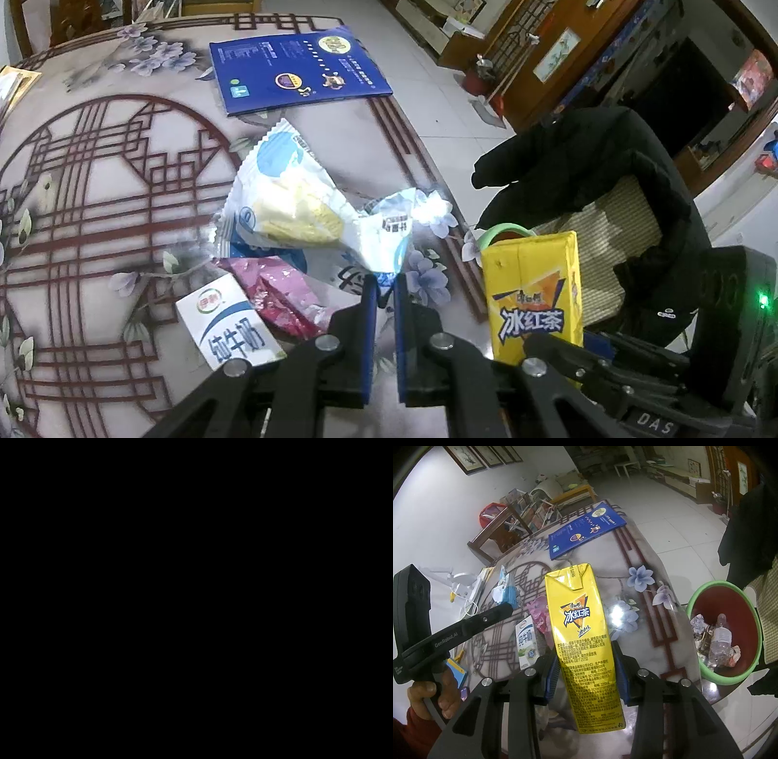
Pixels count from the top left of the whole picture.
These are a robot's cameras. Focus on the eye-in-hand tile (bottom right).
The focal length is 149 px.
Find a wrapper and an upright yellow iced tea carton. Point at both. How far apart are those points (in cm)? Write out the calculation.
Wrapper: at (504, 588), depth ≈ 16.2 cm
Upright yellow iced tea carton: at (581, 638), depth ≈ 9.6 cm
Gap in the image plane ≈ 10.7 cm
Depth gap = 16.2 − 9.6 = 6.6 cm
Distance = √(gap in the image plane² + depth gap²) = √(10.7² + 6.6²) = 12.6 cm
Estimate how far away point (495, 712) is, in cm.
4.9
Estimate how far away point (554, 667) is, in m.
0.09
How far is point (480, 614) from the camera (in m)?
0.13
